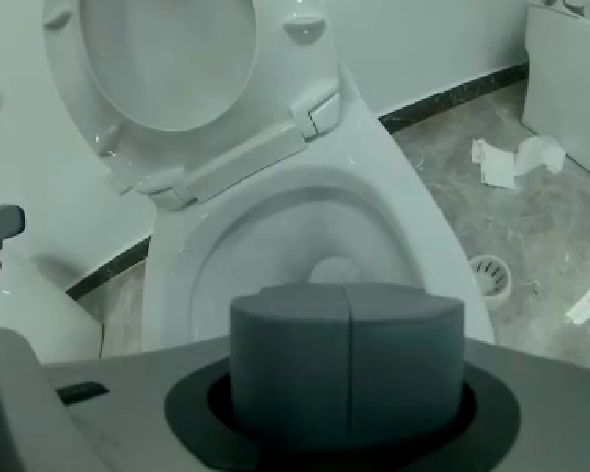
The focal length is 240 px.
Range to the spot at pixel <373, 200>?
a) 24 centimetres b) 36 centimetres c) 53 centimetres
a
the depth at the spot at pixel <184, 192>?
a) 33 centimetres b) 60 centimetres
a
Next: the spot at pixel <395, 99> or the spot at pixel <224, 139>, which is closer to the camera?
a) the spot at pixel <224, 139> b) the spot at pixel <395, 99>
a
